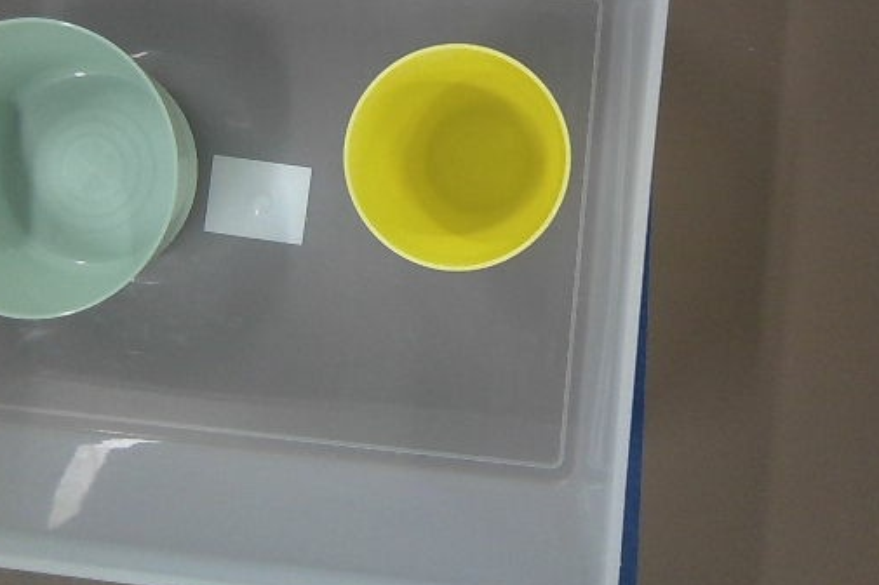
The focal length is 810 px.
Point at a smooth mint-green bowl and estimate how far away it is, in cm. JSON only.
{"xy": [72, 148], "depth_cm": 36.3}
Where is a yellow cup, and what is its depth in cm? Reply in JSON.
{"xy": [458, 154], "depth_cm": 35.1}
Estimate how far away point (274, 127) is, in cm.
36.1
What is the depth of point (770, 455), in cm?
34.8
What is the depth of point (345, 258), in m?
0.359
